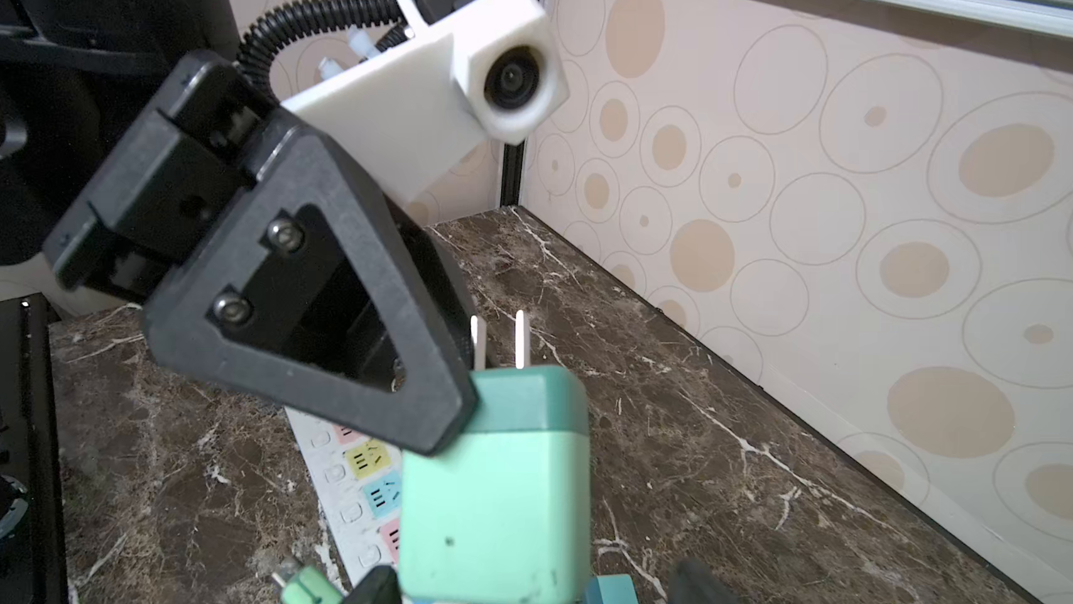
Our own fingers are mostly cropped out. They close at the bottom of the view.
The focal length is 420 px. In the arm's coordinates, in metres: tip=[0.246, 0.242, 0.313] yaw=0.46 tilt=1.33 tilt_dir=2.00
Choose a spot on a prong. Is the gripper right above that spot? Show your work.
Prong: at (476, 321)
Spot straight below the gripper: (537, 584)
Gap right in the picture ~ -0.022 m
Gap up in the picture ~ 0.066 m
Picture right, in the arm's axes = (cos(yaw), sin(yaw)) = (cos(0.46), sin(0.46)) = (0.896, 0.444)
Picture up, in the arm's axes = (-sin(yaw), cos(yaw)) = (-0.444, 0.896)
Move = gap right * picture right + gap up * picture up = -0.022 * (0.896, 0.444) + 0.066 * (-0.444, 0.896) = (-0.049, 0.049) m
Goal = tip + move = (0.246, 0.242) + (-0.049, 0.049) = (0.197, 0.291) m
Length of the move = sqrt((-0.049)**2 + 0.049**2) = 0.069 m
Lined up (within 0.02 m)? 0.069 >= 0.02, so no
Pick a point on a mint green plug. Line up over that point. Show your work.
Mint green plug: at (497, 499)
Spot straight below the gripper: (537, 584)
Gap right in the picture ~ -0.012 m
Gap up in the picture ~ 0.007 m
Picture right, in the arm's axes = (cos(yaw), sin(yaw)) = (cos(0.46), sin(0.46)) = (0.896, 0.444)
Picture up, in the arm's axes = (-sin(yaw), cos(yaw)) = (-0.444, 0.896)
Move = gap right * picture right + gap up * picture up = -0.012 * (0.896, 0.444) + 0.007 * (-0.444, 0.896) = (-0.014, 0.001) m
Goal = tip + move = (0.246, 0.242) + (-0.014, 0.001) = (0.232, 0.243) m
Length of the move = sqrt((-0.014)**2 + 0.001**2) = 0.014 m
Lined up before moving (within 0.02 m)? 0.014 < 0.02, so yes
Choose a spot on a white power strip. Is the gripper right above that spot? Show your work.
White power strip: at (350, 462)
Spot straight below the gripper: (537, 584)
Gap right in the picture ~ -0.142 m
Gap up in the picture ~ 0.194 m
Picture right, in the arm's axes = (cos(yaw), sin(yaw)) = (cos(0.46), sin(0.46)) = (0.896, 0.444)
Picture up, in the arm's axes = (-sin(yaw), cos(yaw)) = (-0.444, 0.896)
Move = gap right * picture right + gap up * picture up = -0.142 * (0.896, 0.444) + 0.194 * (-0.444, 0.896) = (-0.213, 0.111) m
Goal = tip + move = (0.246, 0.242) + (-0.213, 0.111) = (0.033, 0.353) m
Length of the move = sqrt((-0.213)**2 + 0.111**2) = 0.240 m
Lined up (within 0.02 m)? 0.240 >= 0.02, so no
